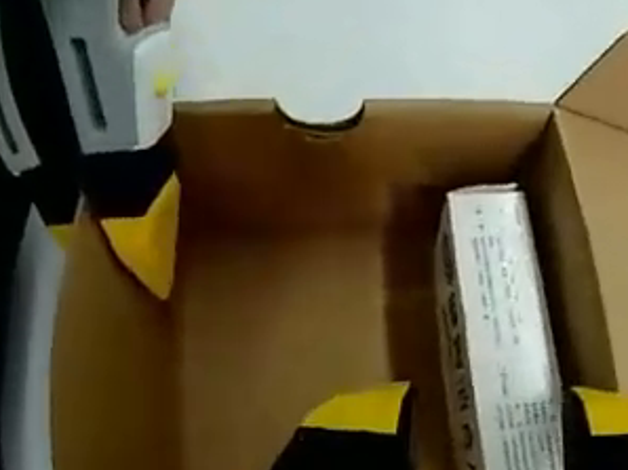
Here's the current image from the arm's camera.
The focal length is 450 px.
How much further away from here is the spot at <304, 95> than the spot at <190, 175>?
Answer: 8.1 cm
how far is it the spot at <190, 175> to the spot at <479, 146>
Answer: 10.6 cm
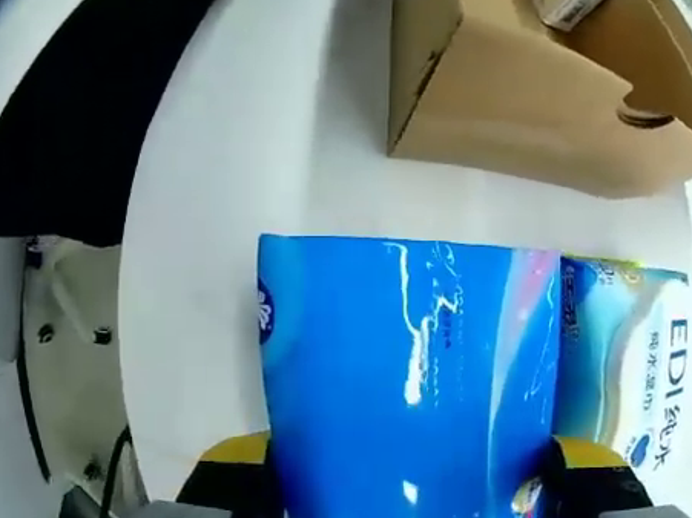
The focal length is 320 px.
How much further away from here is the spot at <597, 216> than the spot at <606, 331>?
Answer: 6.8 cm
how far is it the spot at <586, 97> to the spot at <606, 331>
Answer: 8.4 cm
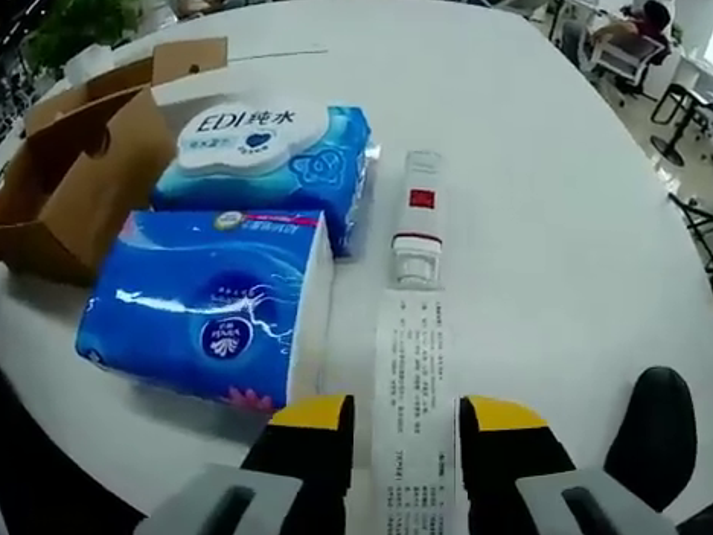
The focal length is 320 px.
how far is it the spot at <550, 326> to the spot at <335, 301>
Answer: 13.3 cm
